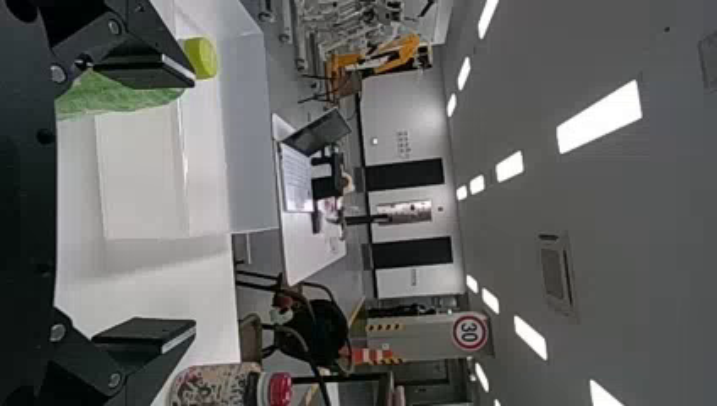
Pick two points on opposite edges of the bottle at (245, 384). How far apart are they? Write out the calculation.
Real span: about 13.3 cm
Opposite edges: (173, 384), (290, 384)
Span in pixels = 290 - 173 = 117 px
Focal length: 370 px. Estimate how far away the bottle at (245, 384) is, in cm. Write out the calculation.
Depth = focal length * real span / span in pixels = 370 * 13.3 / 117 = 42.1 cm
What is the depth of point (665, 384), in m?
2.397
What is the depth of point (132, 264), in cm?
38.5
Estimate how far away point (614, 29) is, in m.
2.572
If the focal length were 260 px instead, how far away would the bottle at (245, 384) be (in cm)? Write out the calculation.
Depth = focal length * real span / span in pixels = 260 * 13.3 / 117 = 29.6 cm
